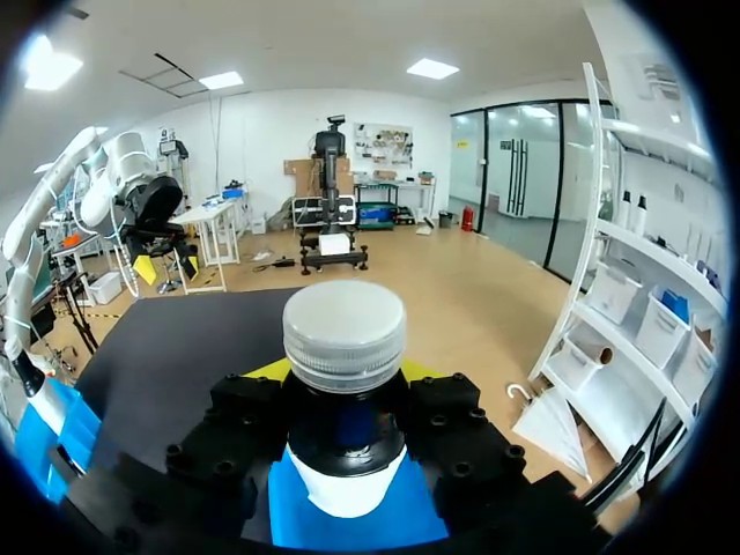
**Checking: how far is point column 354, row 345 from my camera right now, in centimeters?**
7.1

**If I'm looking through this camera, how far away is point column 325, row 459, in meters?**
0.080

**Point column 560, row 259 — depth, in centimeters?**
231.9

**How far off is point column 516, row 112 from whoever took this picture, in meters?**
2.520

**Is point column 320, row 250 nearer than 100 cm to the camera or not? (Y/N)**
N.

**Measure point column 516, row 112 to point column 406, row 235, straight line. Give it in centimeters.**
273.6

